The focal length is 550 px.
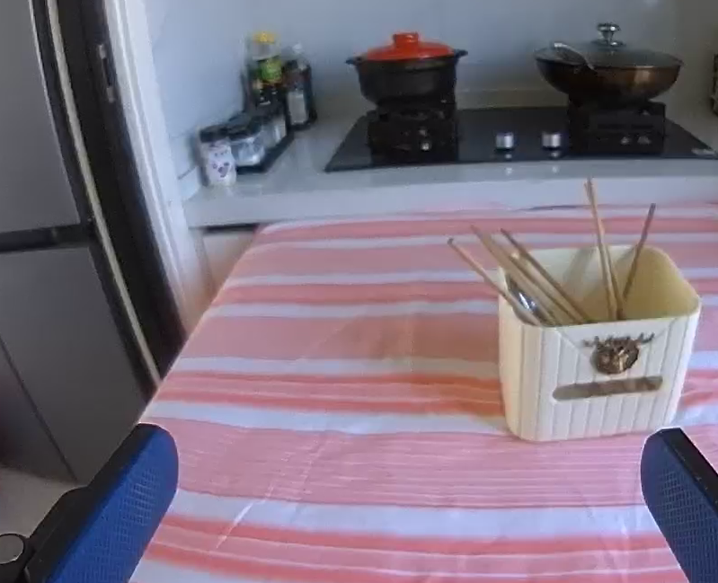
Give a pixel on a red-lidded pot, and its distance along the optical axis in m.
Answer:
[407,70], 1.018 m

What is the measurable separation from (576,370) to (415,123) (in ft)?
2.598

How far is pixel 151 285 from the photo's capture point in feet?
3.224

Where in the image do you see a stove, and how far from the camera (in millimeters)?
(519,137), 1052 millimeters

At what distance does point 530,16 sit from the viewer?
1.213 meters

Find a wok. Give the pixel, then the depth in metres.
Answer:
(609, 70), 0.889 metres

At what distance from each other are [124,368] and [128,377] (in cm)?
2.6

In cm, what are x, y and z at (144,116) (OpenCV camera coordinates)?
(-35.6, -28.2, 83.0)

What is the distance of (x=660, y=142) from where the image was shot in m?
0.953

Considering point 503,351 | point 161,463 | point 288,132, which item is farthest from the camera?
point 288,132

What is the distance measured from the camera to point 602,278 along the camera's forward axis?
49.4 centimetres

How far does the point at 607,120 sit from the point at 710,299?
1.816ft

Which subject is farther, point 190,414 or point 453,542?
point 190,414

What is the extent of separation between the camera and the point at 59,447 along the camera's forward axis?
52.62 inches

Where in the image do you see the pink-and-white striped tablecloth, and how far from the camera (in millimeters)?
(412, 578), 361 millimeters

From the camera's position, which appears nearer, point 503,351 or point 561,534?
point 561,534

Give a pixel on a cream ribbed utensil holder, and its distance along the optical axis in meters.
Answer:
(596,366), 0.404 meters

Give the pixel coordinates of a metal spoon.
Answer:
(524, 304)

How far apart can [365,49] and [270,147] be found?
0.421 m

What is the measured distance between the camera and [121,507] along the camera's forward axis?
8.9cm

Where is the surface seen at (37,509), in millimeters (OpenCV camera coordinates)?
(-963, 646, 1354)

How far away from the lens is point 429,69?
3.355 ft

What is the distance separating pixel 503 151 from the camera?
0.981 meters
